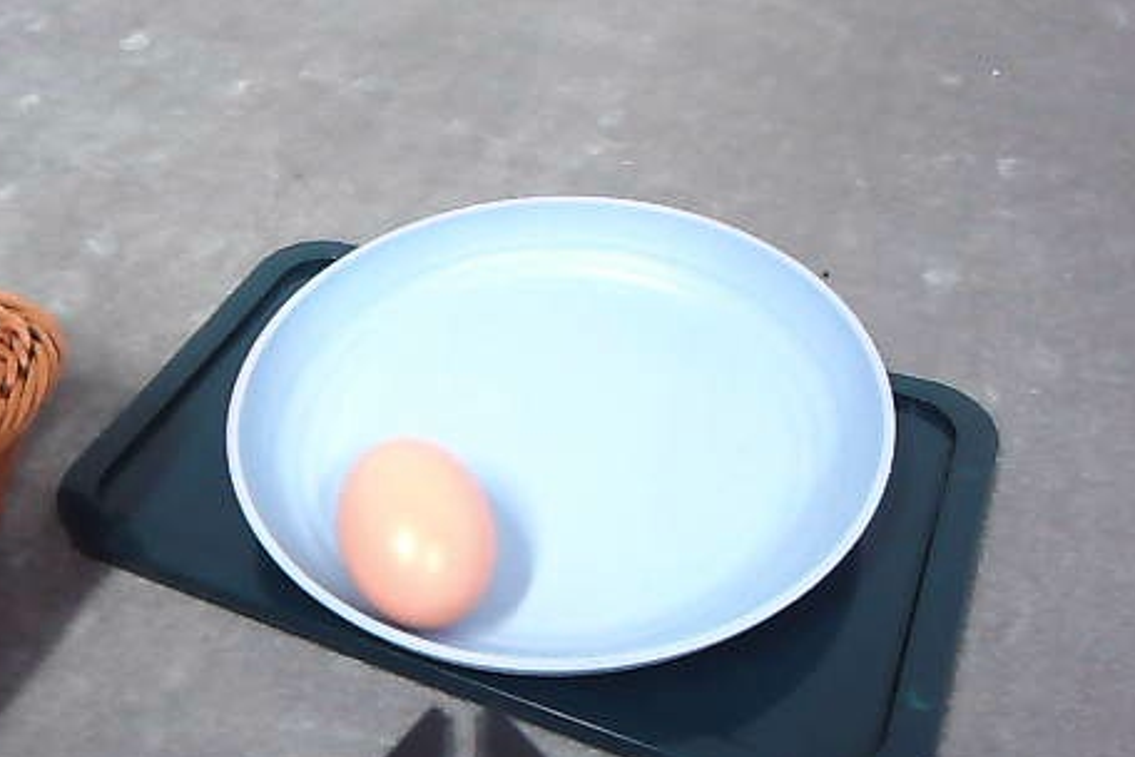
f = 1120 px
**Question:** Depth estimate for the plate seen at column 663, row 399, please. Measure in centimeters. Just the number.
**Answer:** 36.5

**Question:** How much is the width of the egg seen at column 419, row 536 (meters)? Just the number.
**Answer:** 0.042

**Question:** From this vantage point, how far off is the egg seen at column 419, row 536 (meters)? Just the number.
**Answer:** 0.292

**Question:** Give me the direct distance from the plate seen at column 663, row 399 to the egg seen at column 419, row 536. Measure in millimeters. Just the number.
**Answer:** 113

